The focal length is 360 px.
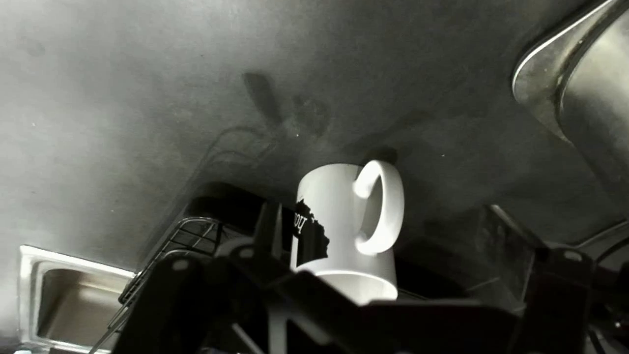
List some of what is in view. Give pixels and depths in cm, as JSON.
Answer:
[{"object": "white mug", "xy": [339, 217], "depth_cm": 28.8}]

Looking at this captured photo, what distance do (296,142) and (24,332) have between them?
832 millimetres

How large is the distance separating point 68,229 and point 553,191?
53.4cm

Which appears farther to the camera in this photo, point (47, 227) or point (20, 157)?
point (47, 227)

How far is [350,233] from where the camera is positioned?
0.278m

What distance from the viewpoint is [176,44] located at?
0.802 feet

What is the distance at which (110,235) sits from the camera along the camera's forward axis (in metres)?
0.447

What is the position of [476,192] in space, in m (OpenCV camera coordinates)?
(0.157, 0.015, 0.350)

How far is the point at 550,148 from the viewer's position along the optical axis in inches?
11.92

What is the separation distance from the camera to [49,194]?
38.3 centimetres

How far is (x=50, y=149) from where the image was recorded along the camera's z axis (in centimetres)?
32.8

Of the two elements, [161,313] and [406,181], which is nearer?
[161,313]

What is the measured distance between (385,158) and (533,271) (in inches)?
8.21

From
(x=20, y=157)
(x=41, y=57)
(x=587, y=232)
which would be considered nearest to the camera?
(x=41, y=57)

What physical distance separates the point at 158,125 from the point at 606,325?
30.5 centimetres

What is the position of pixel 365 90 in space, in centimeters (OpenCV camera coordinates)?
(3.8, -6.5, 26.8)

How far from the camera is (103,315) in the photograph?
867 millimetres

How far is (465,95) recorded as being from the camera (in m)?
0.268
